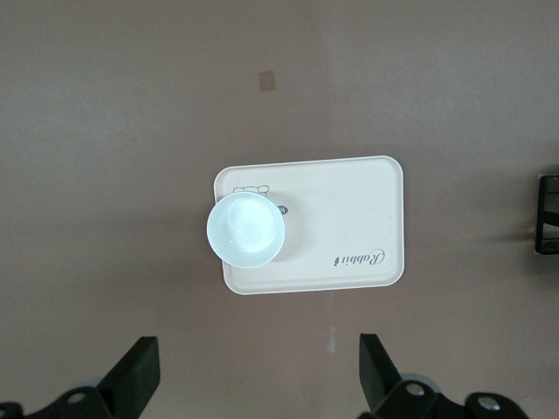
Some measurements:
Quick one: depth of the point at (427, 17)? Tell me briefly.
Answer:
The point at (427, 17) is at a depth of 0.505 m.
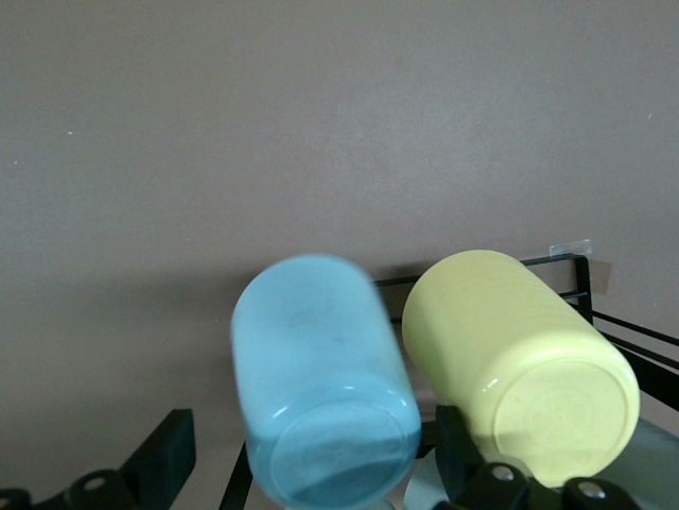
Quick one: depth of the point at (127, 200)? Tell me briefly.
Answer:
The point at (127, 200) is at a depth of 0.274 m.
